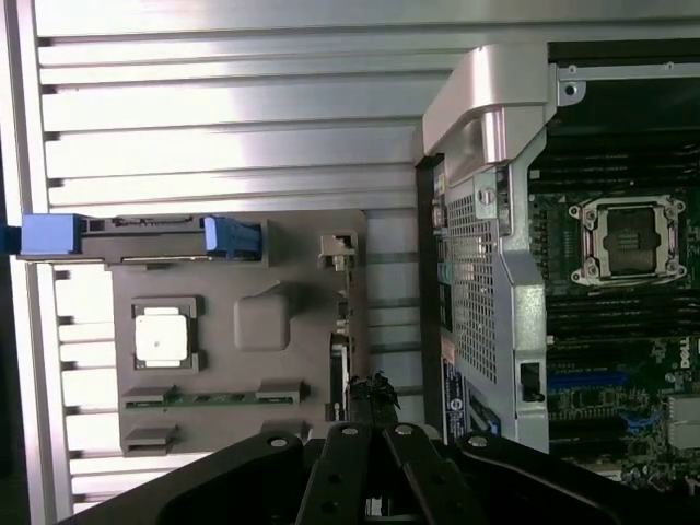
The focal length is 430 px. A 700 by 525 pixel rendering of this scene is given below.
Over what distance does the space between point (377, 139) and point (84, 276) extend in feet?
0.93

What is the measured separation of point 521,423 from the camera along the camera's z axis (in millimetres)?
215

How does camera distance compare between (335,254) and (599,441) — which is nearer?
(335,254)

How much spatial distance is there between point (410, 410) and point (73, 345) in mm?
303

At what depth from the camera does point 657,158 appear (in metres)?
0.36

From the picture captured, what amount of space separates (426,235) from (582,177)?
0.14 metres

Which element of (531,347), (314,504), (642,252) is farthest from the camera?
(642,252)

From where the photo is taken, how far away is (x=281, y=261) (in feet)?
1.22

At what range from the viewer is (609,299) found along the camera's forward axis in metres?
0.36

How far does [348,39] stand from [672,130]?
28.5 cm

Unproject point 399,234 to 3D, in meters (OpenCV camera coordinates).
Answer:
(0.045, -0.029, 0.379)

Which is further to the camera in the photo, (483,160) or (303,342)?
(303,342)

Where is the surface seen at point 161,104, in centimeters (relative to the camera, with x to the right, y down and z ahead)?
(-16.3, -14.2, 37.1)

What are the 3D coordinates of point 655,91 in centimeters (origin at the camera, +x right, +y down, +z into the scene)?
(17.3, -10.0, 24.0)

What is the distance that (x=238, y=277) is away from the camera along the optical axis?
0.37 metres

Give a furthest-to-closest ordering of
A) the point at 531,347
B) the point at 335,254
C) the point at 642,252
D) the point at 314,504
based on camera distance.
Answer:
the point at 642,252 > the point at 335,254 > the point at 531,347 > the point at 314,504

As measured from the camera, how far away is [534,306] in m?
0.21

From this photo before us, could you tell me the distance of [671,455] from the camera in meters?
0.37

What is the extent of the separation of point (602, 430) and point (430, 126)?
29.8cm

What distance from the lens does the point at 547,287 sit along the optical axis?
36.4cm

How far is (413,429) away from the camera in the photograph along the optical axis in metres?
0.11

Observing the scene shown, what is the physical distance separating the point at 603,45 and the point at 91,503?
511 millimetres

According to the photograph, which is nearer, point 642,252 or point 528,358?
point 528,358
